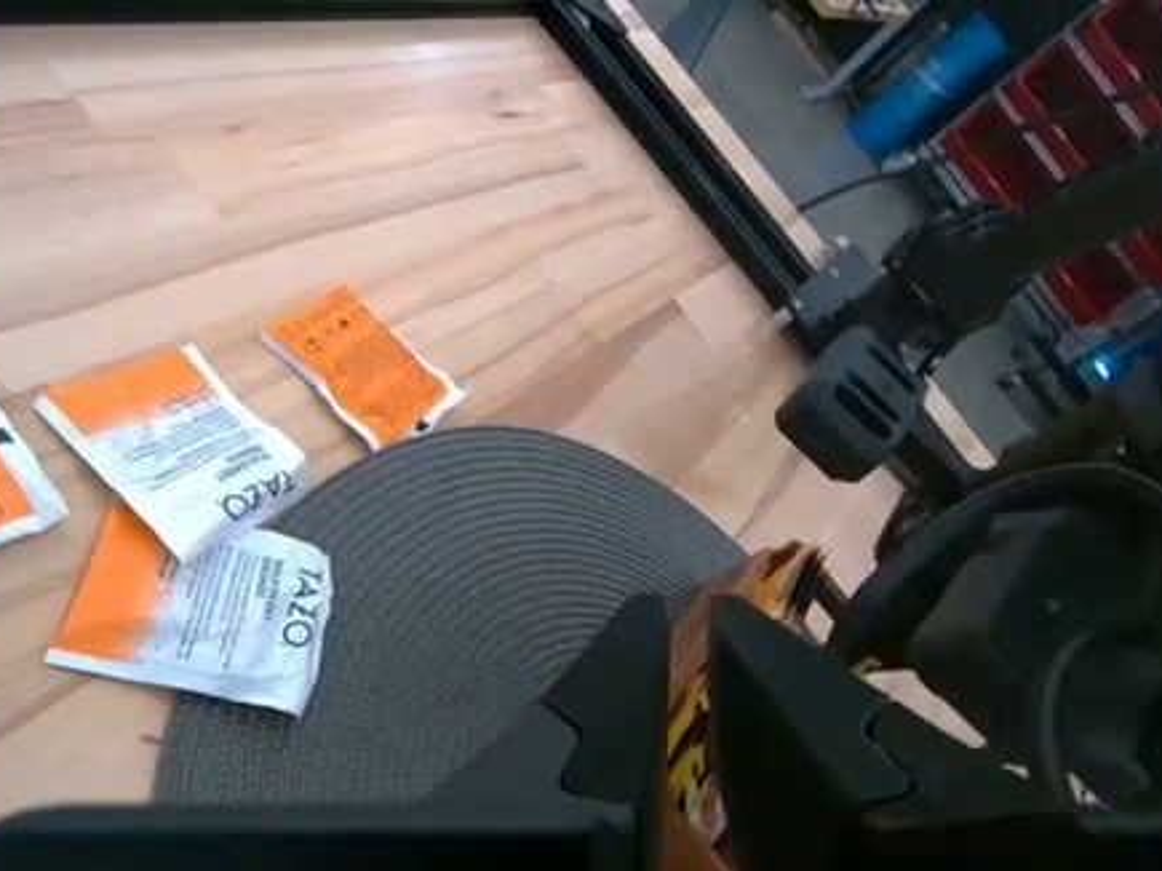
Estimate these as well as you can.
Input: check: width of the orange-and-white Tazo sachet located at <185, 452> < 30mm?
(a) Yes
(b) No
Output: b
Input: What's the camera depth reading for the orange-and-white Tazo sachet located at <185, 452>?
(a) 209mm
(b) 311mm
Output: b
